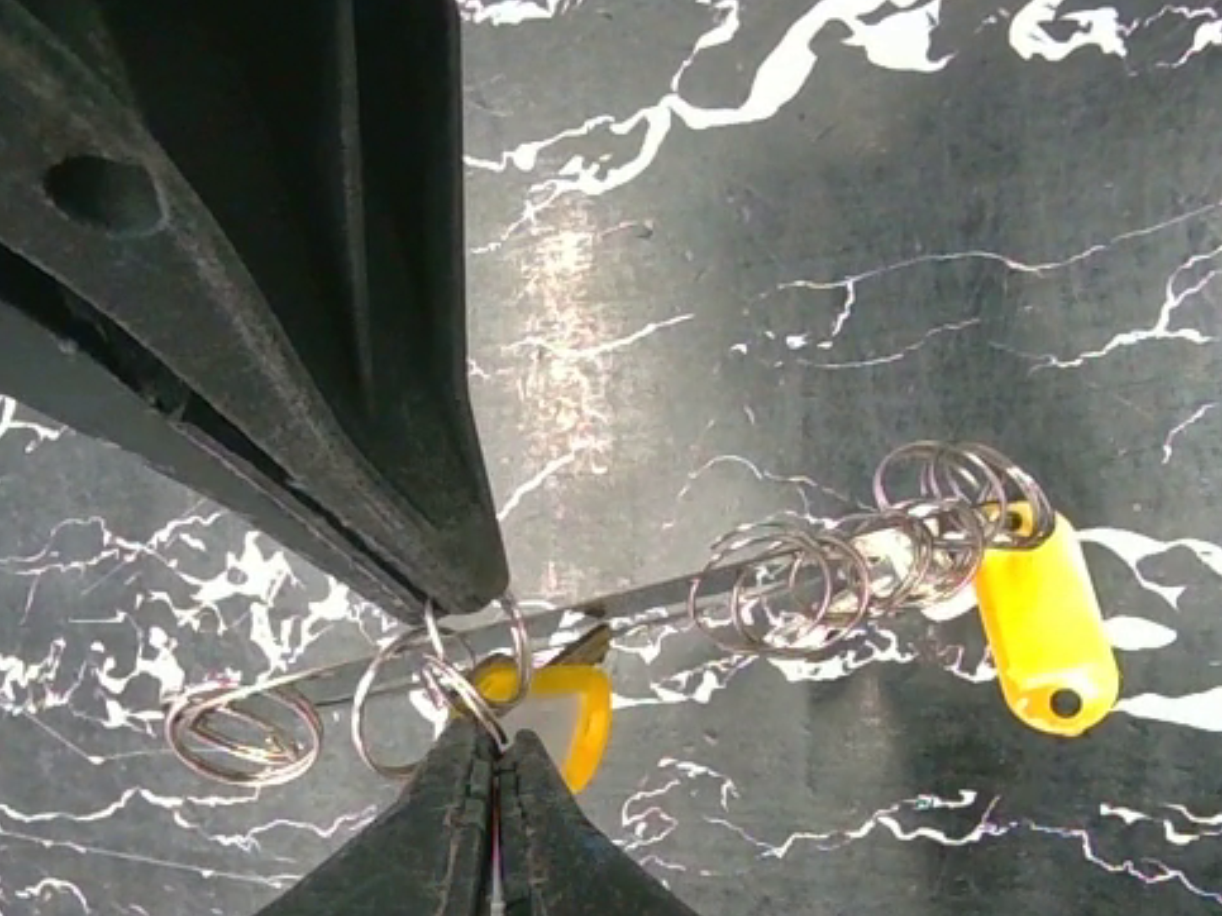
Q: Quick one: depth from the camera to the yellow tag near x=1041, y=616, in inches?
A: 8.6in
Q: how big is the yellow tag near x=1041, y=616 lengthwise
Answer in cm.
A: 3.8cm
